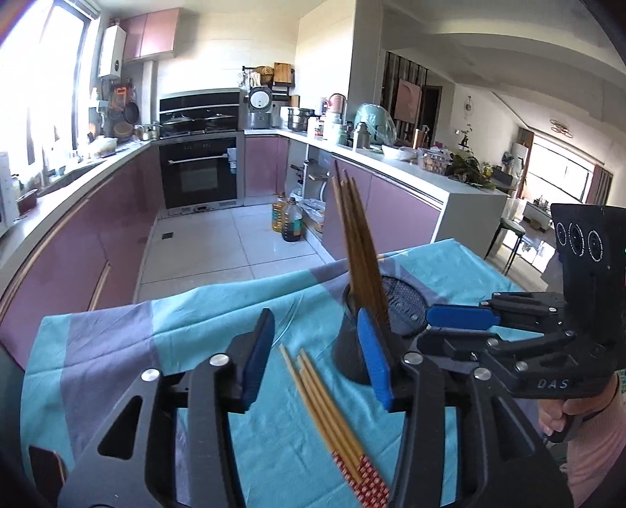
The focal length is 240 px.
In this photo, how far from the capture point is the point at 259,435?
0.569ft

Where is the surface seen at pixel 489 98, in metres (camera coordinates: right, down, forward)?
(3.769, -3.352, 3.337)

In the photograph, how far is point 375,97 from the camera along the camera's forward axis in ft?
5.35

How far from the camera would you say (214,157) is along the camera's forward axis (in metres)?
2.00

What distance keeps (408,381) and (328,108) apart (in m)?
1.97

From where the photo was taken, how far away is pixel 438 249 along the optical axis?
0.50 m

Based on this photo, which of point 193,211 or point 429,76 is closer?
point 193,211

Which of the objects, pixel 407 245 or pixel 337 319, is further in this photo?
pixel 407 245

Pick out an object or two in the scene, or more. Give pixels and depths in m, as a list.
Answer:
- desk (117, 344): 0.213 m
- loose chopsticks (333, 418): 0.195 m

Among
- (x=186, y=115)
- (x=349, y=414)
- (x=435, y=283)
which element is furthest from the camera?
(x=186, y=115)

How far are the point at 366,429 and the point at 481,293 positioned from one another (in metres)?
0.34

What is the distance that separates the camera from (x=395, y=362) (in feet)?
0.26

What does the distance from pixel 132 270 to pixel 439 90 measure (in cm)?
496.0

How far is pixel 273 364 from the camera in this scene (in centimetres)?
24.7

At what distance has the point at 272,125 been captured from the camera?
2253mm

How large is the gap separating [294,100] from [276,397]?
284.5 cm

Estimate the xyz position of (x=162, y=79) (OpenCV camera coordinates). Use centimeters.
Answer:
(-164.2, -186.6, 168.0)

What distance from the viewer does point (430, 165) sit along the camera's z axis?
928 millimetres
